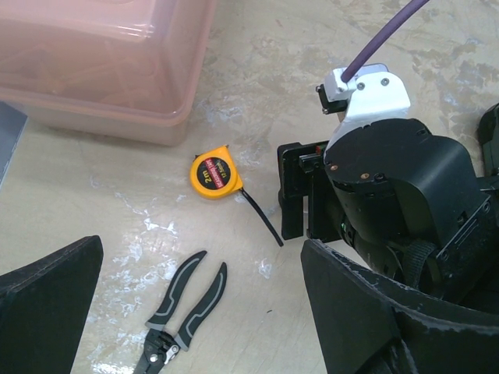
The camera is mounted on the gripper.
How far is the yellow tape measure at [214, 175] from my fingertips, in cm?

Around 25.6 cm, I'd say.

